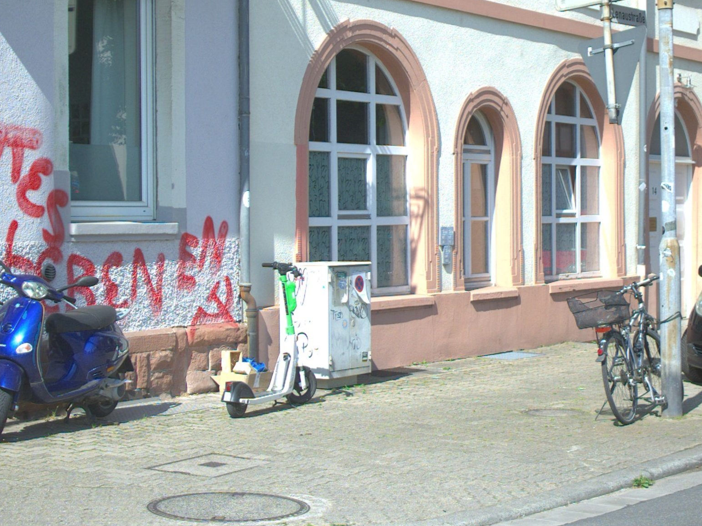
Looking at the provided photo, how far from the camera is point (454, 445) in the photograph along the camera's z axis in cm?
1075

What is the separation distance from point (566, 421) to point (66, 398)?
12.8ft

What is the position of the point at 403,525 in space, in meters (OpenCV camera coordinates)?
(0.28, 1.37, 8.14)

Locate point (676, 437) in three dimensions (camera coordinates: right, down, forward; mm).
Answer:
(2332, 1248, 11189)

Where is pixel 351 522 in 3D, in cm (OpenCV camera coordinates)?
(0, 136, 821)

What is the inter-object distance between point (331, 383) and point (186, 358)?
1.48m

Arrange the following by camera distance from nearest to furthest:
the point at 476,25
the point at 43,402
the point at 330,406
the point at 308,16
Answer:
the point at 43,402
the point at 330,406
the point at 308,16
the point at 476,25

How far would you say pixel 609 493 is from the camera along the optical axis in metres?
9.11

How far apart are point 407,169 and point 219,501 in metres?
8.21

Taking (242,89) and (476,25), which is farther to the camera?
(476,25)

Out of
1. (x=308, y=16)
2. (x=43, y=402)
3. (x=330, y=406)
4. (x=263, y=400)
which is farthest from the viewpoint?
(x=308, y=16)

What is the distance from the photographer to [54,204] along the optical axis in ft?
38.5

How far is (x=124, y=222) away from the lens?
1270 centimetres

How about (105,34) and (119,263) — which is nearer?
(119,263)

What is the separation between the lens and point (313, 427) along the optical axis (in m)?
11.5

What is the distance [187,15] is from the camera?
13.0 metres

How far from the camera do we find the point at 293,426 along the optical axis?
37.9 ft

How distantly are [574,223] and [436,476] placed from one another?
10.3m

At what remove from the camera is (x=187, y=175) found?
42.7ft

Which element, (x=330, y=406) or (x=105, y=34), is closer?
(x=330, y=406)

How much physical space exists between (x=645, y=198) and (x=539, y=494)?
40.0 feet

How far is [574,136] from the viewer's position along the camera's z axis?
803 inches

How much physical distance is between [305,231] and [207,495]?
5.73 m
